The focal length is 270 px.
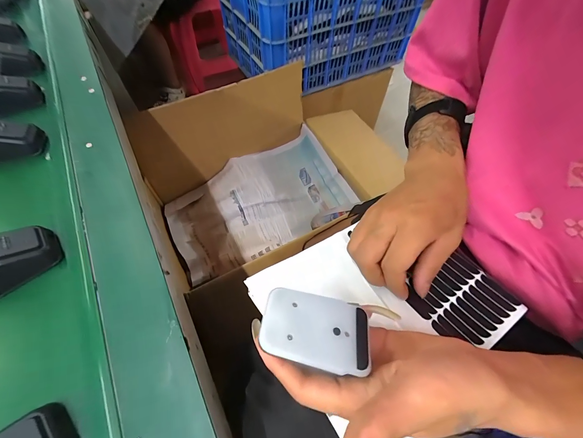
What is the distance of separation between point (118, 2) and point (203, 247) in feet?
2.120

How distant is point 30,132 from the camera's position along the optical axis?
1.004 ft

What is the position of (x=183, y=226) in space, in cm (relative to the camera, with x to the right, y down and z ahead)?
(-30.3, 2.2, 75.5)

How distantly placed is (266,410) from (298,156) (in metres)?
0.733

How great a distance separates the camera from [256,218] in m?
0.734

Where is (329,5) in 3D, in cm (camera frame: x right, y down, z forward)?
(10.0, -56.5, 71.3)

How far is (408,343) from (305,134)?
739mm

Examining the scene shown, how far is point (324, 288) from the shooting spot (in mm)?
257

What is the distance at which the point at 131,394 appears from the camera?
0.188 meters

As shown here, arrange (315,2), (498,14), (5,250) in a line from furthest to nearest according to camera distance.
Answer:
(315,2), (498,14), (5,250)

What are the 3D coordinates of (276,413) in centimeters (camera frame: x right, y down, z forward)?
(-1.1, 14.5, 20.1)

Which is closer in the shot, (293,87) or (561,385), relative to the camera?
(561,385)

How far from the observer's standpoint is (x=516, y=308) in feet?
0.795

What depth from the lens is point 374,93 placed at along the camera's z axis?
1015mm

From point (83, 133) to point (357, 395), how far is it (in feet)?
1.277

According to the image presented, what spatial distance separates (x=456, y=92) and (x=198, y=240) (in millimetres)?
651

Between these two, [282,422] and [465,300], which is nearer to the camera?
[282,422]

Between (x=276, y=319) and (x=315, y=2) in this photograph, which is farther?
(x=315, y=2)

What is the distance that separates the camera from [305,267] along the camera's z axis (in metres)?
0.274

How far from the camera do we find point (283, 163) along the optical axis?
33.34 inches

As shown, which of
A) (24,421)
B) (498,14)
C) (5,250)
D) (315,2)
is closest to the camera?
(24,421)

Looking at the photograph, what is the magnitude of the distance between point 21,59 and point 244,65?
0.687 m

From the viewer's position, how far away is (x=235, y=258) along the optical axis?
2.187 feet
